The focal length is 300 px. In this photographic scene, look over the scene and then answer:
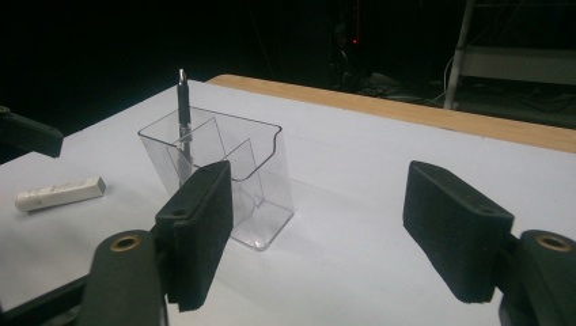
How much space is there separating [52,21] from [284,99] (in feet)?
2.450

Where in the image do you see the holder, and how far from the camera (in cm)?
(260,193), 24.2 cm

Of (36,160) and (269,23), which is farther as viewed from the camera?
(269,23)

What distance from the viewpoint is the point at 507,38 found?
5.204 ft

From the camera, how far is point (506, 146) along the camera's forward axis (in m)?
0.355

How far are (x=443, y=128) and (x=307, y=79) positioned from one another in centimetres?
129.4

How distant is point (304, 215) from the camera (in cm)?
30.3

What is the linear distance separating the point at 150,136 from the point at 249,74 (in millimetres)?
1394

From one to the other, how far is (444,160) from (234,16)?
1366mm

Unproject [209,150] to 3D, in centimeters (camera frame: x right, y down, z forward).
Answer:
(-7.9, -1.3, 29.9)

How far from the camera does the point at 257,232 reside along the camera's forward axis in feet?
0.848

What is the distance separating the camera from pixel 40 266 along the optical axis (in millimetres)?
287

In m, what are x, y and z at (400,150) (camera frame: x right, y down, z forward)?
(0.142, -0.016, 0.374)

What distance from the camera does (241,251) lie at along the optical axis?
0.275m

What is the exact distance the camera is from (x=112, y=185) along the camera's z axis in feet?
1.265

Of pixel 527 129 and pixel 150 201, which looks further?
pixel 527 129

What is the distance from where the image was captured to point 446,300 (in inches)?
8.51
